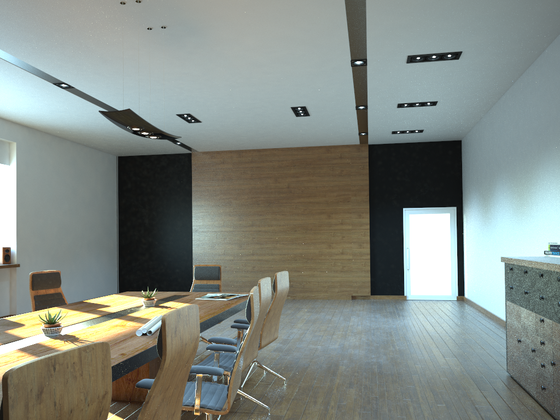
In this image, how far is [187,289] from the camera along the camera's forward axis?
40.7 feet

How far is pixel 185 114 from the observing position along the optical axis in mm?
8635

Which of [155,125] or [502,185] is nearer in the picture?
[502,185]

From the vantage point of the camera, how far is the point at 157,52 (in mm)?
5817

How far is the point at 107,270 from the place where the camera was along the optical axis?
1229 cm

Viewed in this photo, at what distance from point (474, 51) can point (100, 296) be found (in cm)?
985

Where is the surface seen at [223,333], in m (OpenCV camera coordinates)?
(-0.87, 1.57, 7.55)

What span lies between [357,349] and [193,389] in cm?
346

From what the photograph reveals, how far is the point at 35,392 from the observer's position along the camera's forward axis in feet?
4.20

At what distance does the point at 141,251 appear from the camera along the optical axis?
1266 centimetres

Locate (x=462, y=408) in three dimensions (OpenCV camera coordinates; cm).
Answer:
(154, 149, 409)

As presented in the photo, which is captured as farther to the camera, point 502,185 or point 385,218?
point 385,218

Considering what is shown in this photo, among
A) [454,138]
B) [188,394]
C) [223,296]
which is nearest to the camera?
[188,394]

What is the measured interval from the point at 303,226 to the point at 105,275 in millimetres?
5122

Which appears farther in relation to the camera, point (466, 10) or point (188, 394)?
point (466, 10)

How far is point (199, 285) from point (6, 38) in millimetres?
3651

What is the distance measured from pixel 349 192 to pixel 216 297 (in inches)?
272

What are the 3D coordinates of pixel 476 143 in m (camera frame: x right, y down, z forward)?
(3.94, -1.79, 9.70)

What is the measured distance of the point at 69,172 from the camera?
425 inches

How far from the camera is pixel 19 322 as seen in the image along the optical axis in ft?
12.9

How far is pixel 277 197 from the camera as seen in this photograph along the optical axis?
11922 mm

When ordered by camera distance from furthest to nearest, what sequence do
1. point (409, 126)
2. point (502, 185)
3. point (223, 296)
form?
1. point (409, 126)
2. point (502, 185)
3. point (223, 296)

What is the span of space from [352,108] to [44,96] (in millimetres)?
4984
